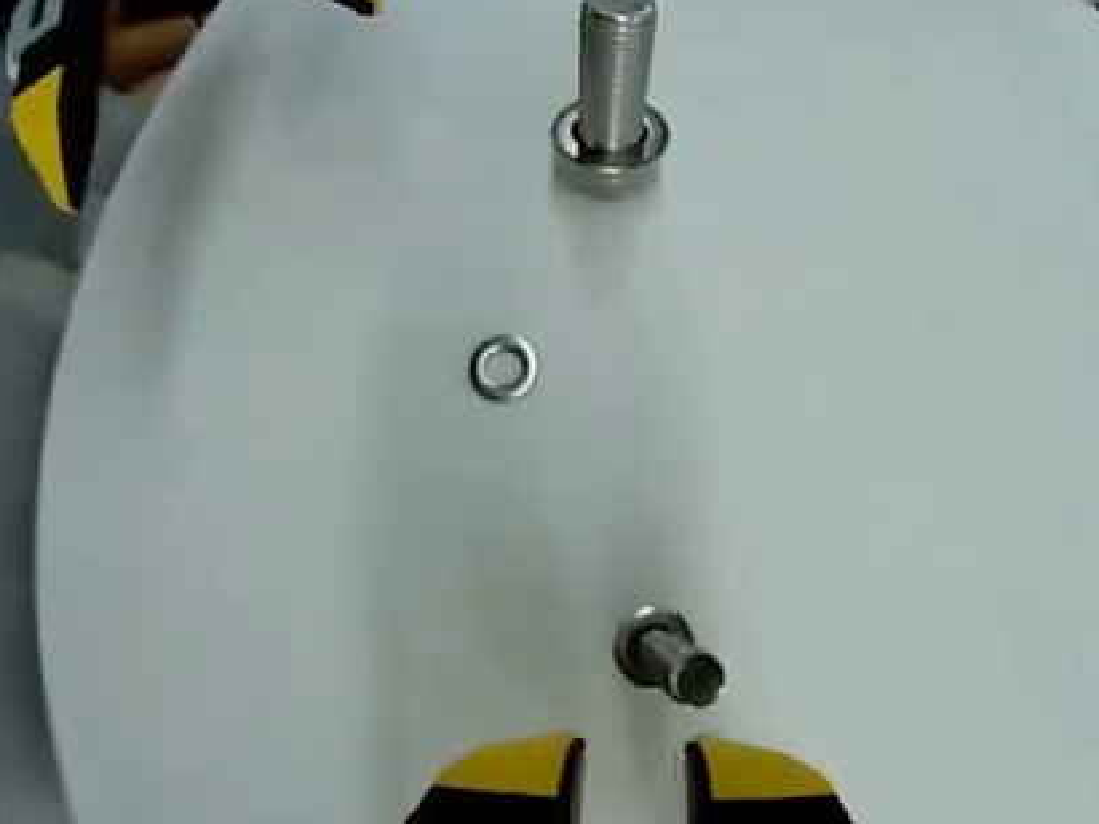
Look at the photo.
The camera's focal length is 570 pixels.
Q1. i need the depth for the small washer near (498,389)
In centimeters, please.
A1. 15.1

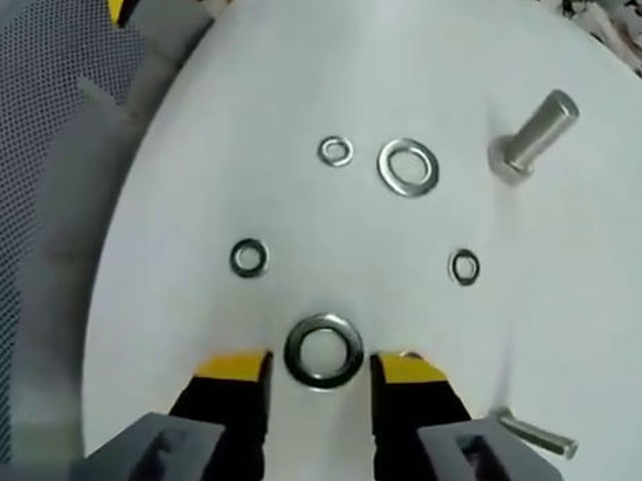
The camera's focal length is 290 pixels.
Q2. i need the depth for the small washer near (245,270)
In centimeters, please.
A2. 13.7

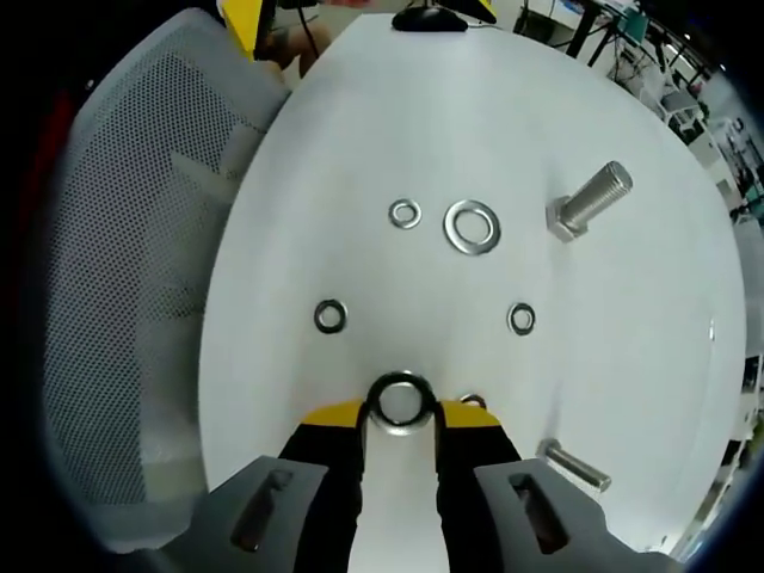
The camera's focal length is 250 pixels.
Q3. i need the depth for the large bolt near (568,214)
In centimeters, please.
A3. 12.7

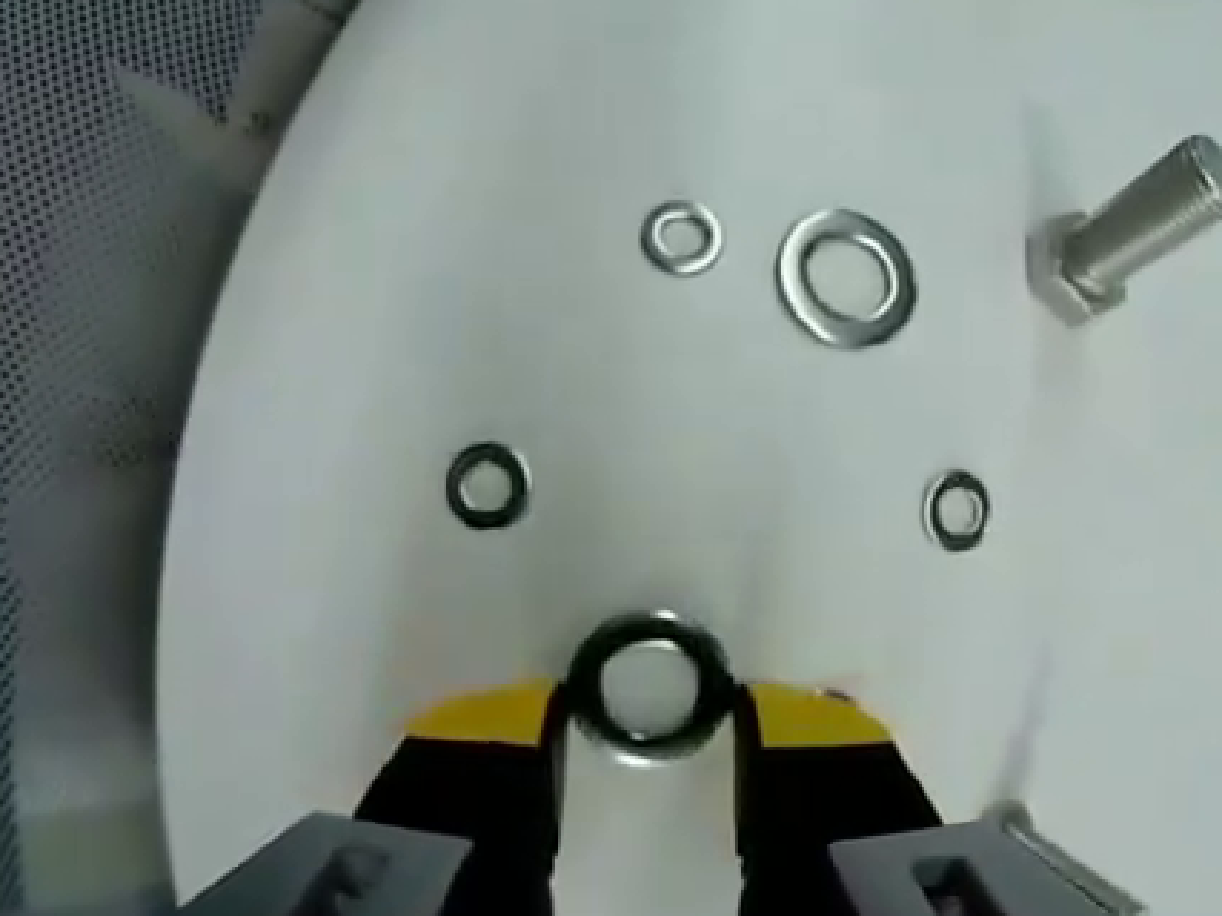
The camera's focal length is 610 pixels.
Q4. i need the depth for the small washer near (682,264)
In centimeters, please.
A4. 14.0

